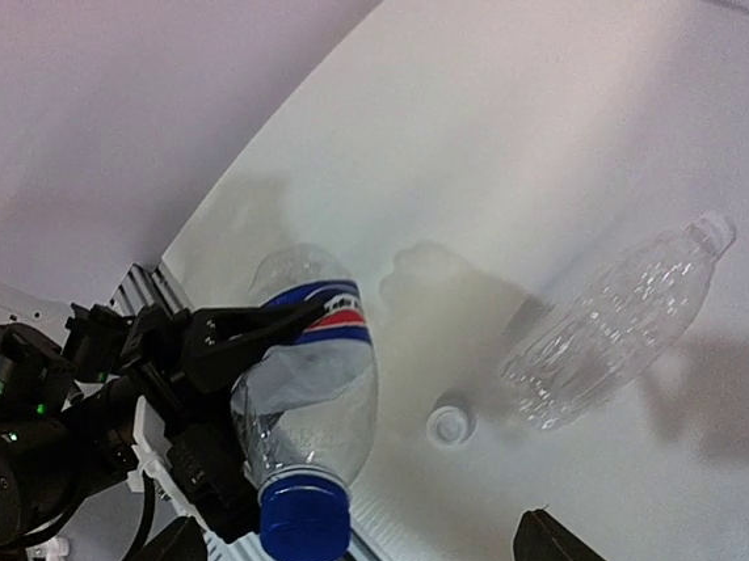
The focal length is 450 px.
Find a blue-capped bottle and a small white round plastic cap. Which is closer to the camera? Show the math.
Blue-capped bottle: at (304, 403), depth ~ 17.9 cm
Small white round plastic cap: at (450, 426), depth ~ 34.0 cm
Compare the depths: 17.9 < 34.0
Answer: blue-capped bottle
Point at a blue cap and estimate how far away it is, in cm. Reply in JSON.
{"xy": [304, 507], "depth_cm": 12.9}
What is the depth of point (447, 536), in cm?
31.0
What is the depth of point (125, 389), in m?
0.220
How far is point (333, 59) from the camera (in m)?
0.611
